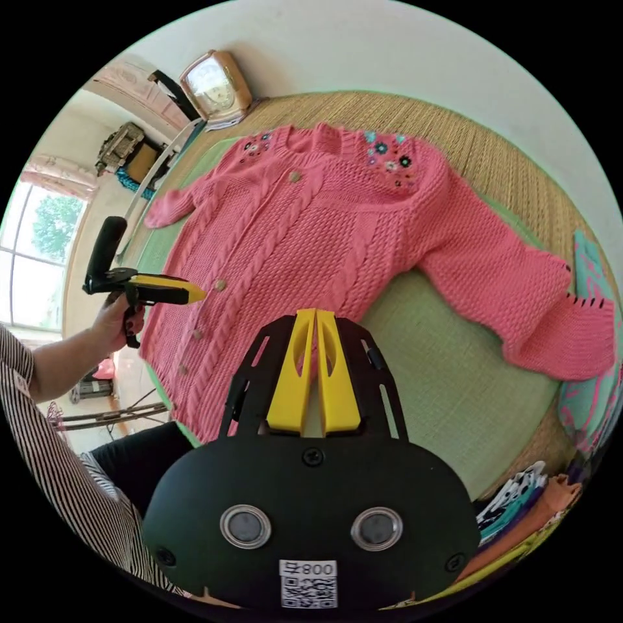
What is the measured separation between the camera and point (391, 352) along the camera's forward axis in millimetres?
222

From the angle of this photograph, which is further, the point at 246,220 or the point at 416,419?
the point at 246,220

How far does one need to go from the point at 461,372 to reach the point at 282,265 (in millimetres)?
299

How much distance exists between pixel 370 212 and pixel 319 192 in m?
0.099

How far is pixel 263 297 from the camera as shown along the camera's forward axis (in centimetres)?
27.6

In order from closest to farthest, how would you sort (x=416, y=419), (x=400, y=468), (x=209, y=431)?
(x=400, y=468) → (x=416, y=419) → (x=209, y=431)

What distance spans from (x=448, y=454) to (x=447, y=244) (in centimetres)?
29.5

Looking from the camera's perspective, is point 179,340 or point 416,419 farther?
point 179,340

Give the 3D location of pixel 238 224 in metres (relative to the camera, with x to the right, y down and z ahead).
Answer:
(-0.144, -0.178, 0.308)

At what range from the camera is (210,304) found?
0.307 meters

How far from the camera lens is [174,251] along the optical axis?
362mm

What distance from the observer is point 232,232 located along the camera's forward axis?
314mm

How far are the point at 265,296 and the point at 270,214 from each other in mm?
149

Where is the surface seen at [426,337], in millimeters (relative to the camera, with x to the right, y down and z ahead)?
(147, 25, 209)

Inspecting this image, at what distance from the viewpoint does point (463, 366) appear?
0.188 m

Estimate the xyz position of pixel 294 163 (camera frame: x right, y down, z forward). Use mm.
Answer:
(-35, -296, 275)

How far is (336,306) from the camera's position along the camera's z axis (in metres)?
0.233

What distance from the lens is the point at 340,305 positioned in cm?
23.0

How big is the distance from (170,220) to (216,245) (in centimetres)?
30.9

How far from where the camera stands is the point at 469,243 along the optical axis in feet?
0.577

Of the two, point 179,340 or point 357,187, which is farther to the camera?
point 179,340

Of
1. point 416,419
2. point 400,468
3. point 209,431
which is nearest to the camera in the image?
point 400,468

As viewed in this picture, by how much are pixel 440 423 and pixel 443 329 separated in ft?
0.426
